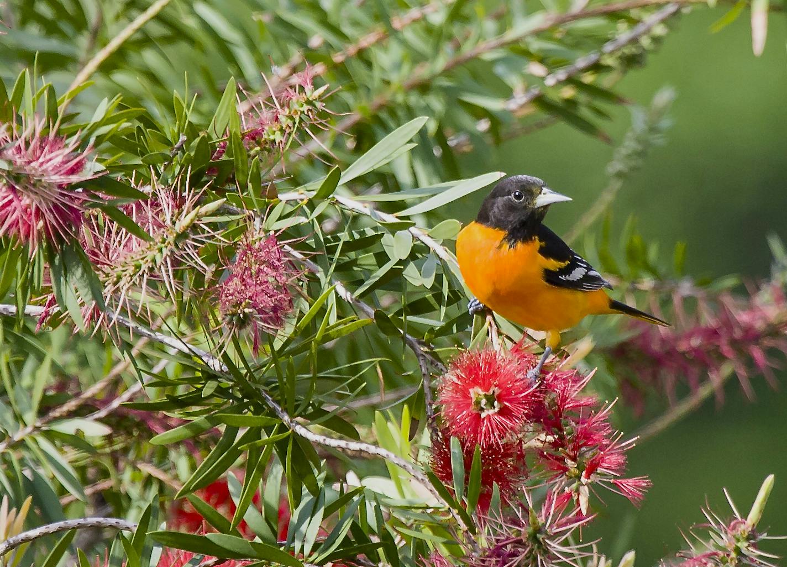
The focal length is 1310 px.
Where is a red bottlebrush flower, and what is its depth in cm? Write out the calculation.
Pixel: (259, 287)
Endpoints: (255, 351), (270, 234)
Size in pixels = sqrt((270 - 255)^2 + (351 - 234)^2) = 118 px
Real size ≈ 7.1 cm
Distance = focal length * real size / size in pixels = 1310 * 7.1 / 118 = 78.8 cm
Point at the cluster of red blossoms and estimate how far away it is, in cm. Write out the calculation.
Pixel: (530, 429)
Endpoints: (439, 385), (649, 486)
Size in pixels = sqrt((649 - 439)^2 + (486 - 385)^2) = 233 px
Real size ≈ 14.9 cm
Distance = focal length * real size / size in pixels = 1310 * 14.9 / 233 = 83.8 cm
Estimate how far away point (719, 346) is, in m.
1.284
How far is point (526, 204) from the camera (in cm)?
129.0
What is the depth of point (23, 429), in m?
0.900
